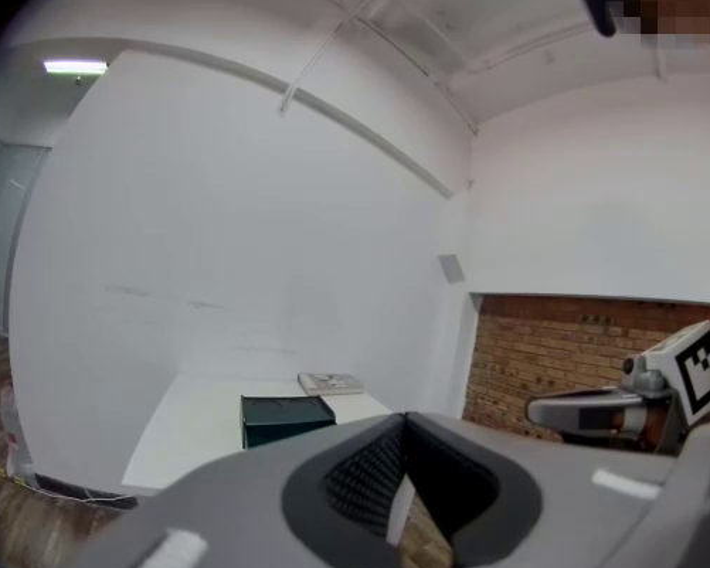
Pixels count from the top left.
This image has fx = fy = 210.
- What's the z-distance of point (403, 395) from the camera, in cm? Round it. Say it as you would aloud.
- One hundred twenty centimetres
- Need depth of point (512, 381) from the camera. Give it in cm. Round it. Say it as you would aloud.
- One hundred one centimetres
- Guess how far the box near (285, 418) is from the lens. Give it in cm. Round it. Say it as you would aloud.
- Forty-seven centimetres
- Camera-to-point (539, 295) range, in cm? Round it. Say it as you would aloud.
- Ninety-seven centimetres
- Does point (346, 135) sit beyond the 150 centimetres mark from the camera? Write 1 for yes and 0 for no.
- 0
- Measure the straight-line distance from point (403, 395) to the box near (285, 418). Give it in cm. Round it. Say it as you would aloud.
- Ninety-four centimetres
- For this image, determine the depth of point (373, 172). Give it in cm. Round it. Say it as you would aloud.
- One hundred fifteen centimetres
- Kindly provide the distance between point (373, 166) and point (373, 172). Give it in cm. Round it. Say it as you would aloud.
- Four centimetres
